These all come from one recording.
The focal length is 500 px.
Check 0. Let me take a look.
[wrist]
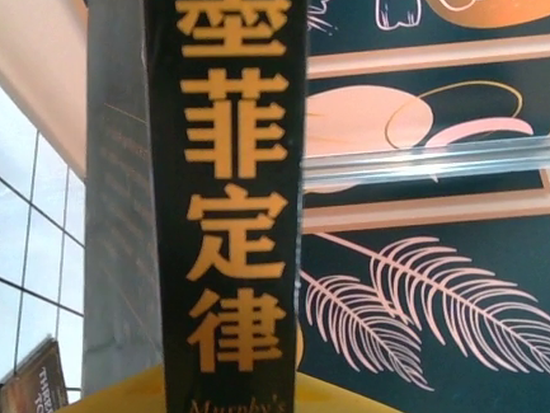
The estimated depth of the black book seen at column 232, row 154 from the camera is 4.3 centimetres.
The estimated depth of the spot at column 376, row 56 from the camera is 59.9 centimetres.
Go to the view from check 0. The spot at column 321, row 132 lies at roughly 75.7 centimetres from the camera.
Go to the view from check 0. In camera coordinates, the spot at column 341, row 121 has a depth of 72.9 centimetres.
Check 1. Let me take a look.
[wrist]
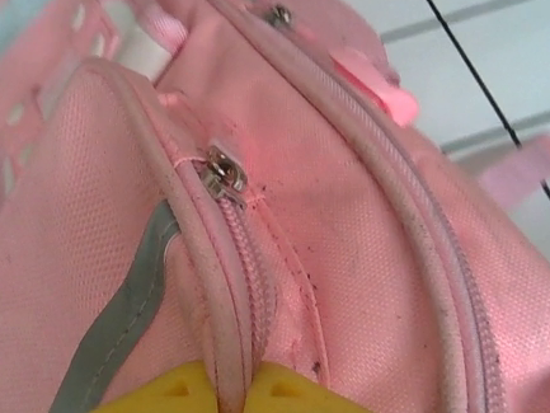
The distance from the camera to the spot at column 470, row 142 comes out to 35.1 centimetres.
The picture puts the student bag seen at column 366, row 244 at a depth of 12.4 centimetres.
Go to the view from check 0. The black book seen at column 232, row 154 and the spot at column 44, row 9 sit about 50.7 centimetres from each other.
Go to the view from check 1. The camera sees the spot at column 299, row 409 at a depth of 7.4 centimetres.
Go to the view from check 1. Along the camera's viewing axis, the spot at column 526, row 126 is 35.5 centimetres out.
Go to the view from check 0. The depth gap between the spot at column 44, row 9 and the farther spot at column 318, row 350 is 29.7 centimetres.
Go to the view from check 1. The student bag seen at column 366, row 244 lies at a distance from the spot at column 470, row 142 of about 25.7 centimetres.
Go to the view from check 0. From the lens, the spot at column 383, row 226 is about 82.2 centimetres away.
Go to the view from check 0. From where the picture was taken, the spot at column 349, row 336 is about 76.3 centimetres away.
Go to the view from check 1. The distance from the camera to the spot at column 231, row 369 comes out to 8.2 centimetres.
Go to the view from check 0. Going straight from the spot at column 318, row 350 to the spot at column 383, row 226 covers 22.1 centimetres.
